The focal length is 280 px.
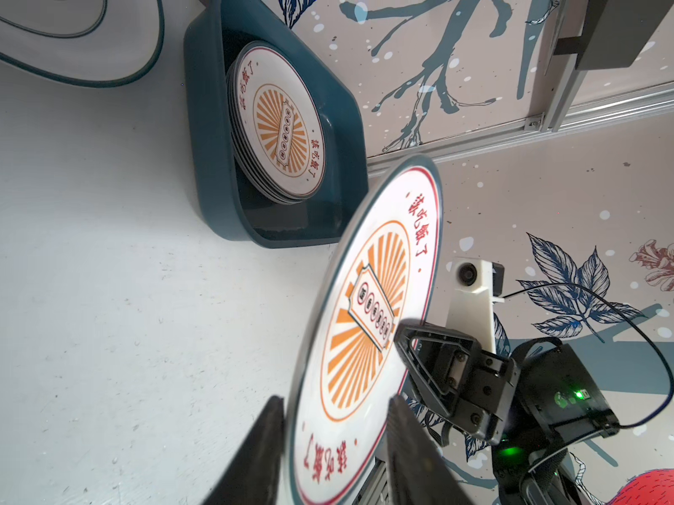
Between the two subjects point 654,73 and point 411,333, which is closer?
point 411,333

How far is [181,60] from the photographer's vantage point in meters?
0.289

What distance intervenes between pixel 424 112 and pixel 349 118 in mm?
170

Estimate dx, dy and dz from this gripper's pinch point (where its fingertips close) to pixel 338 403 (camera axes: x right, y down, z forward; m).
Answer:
(0.002, 0.025, 0.055)

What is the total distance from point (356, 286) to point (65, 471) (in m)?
0.237

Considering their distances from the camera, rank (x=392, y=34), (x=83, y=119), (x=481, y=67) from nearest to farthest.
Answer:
1. (x=83, y=119)
2. (x=392, y=34)
3. (x=481, y=67)

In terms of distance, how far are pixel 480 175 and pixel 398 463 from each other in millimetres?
710

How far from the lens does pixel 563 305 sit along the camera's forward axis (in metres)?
0.571

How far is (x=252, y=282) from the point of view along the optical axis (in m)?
0.361

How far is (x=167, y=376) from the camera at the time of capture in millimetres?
258

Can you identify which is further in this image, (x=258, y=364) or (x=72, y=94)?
(x=258, y=364)

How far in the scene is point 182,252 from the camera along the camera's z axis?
279mm

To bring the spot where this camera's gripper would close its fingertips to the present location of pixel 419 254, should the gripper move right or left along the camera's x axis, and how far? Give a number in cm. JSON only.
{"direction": "right", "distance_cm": 6.1}

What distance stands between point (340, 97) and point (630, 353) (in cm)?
67.8

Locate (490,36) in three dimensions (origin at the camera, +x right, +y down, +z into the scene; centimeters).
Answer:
(22.8, -29.9, 41.4)

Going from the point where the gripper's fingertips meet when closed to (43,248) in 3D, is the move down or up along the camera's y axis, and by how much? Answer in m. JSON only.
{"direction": "up", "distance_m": 0.051}

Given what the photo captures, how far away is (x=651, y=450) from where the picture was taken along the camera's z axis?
1.643ft

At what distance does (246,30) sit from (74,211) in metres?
0.253

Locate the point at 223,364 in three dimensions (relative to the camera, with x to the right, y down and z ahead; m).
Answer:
(-0.125, 0.114, 0.313)

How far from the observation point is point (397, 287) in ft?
0.629

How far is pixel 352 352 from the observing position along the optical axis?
0.154 metres

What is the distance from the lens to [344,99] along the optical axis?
0.506 m

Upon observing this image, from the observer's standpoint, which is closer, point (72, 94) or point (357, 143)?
point (72, 94)

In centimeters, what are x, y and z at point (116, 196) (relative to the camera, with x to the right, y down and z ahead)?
(-18.0, -4.3, 23.0)

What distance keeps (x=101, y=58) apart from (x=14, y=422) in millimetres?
243

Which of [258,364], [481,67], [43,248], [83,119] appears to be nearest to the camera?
[43,248]

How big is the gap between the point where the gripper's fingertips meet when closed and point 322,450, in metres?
0.057
